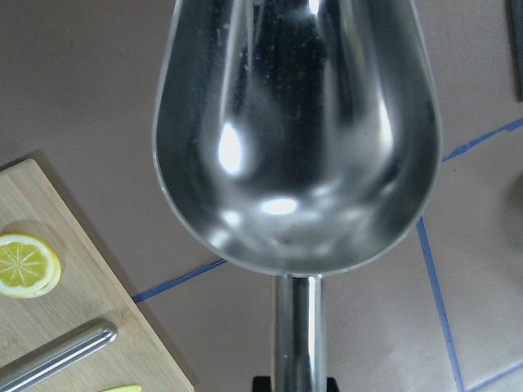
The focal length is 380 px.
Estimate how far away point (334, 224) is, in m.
0.142
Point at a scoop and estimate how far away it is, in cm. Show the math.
Location: (297, 138)
Edge pixels: (166, 195), (428, 195)
Span in the image = 428 - 166 = 262 px
True span ~ 10.1 cm
Distance from the camera = focal length * true span / span in the image = 380 * 10.1 / 262 = 14.6 cm
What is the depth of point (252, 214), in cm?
14.2
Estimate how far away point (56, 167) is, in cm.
34.9
